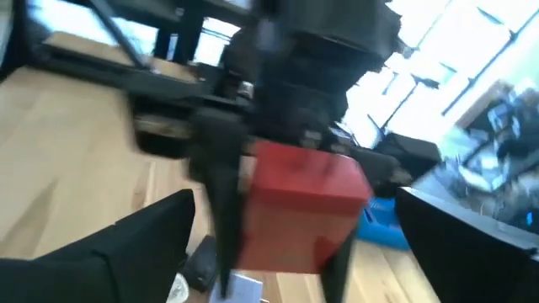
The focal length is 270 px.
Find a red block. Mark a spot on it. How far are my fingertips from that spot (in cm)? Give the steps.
Where the fingertips would meet: at (301, 197), depth ≈ 10.9 cm
Red block: at (302, 209), depth ≈ 10.6 cm
Ahead = object depth - fingertip depth = 10.6 - 10.9 = -0.3 cm
Right of the fingertips ≈ 0.0 cm
Down from the fingertips ≈ 0.4 cm
Straight-line distance = √(ahead² + right² + down²) = √((-0.3)² + 0.0² + 0.4²) = 0.5 cm
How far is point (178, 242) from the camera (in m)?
0.091
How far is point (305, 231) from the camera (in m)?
0.114
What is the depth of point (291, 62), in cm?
13.4
